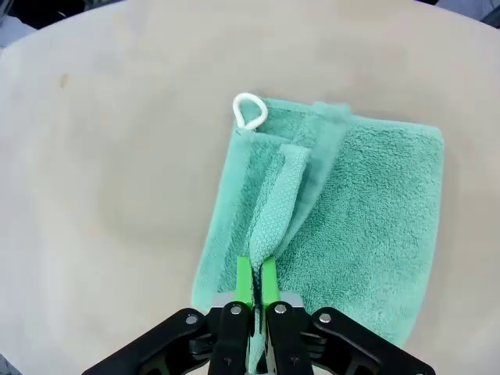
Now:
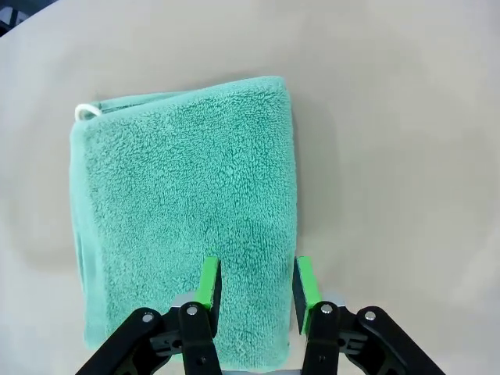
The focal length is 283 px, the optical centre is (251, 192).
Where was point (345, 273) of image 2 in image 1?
[439, 296]
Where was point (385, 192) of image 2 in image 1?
[480, 235]
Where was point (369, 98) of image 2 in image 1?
[482, 159]
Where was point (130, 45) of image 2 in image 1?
[301, 56]
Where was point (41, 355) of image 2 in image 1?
[83, 332]
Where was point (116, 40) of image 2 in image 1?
[286, 46]
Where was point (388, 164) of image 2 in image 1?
[486, 213]
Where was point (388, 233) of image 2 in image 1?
[475, 269]
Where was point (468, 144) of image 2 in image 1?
out of view
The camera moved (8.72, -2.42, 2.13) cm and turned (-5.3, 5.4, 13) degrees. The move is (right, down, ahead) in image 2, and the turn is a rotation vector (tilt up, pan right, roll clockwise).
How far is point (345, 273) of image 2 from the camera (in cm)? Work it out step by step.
Same point in image 1: (439, 296)
Lens distortion: too large to triangulate
Depth by eye ≈ 19.2 cm
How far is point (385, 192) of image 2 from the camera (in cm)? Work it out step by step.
Same point in image 1: (480, 235)
Lens distortion: too large to triangulate
Depth by eye ≈ 18.1 cm
